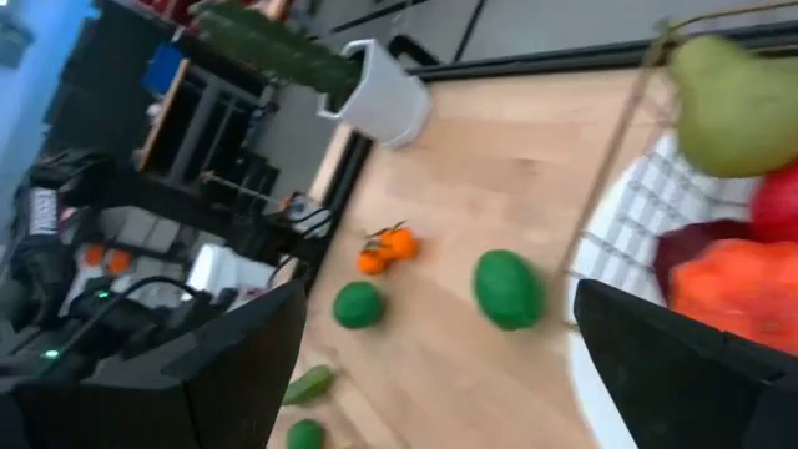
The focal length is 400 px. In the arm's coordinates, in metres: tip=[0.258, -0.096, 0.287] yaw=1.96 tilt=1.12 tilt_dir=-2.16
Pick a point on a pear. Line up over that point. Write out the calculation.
Pear: at (738, 89)
Going straight down, the gripper lands at: (739, 383)
Error right in the image ~ 0.073 m
Error up in the image ~ 0.145 m
Image right, in the arm's axes = (cos(yaw), sin(yaw)) = (cos(1.96), sin(1.96)) = (-0.379, 0.925)
Image up, in the arm's axes = (-sin(yaw), cos(yaw)) = (-0.925, -0.379)
Move = error right * image right + error up * image up = 0.073 * (-0.379, 0.925) + 0.145 * (-0.925, -0.379) = (-0.162, 0.013) m
Target = tip + move = (0.258, -0.096) + (-0.162, 0.013) = (0.096, -0.083) m
Length of the move = sqrt((-0.162)**2 + 0.013**2) = 0.163 m
Already lined up (within 0.02 m)? 0.163 >= 0.02, so no
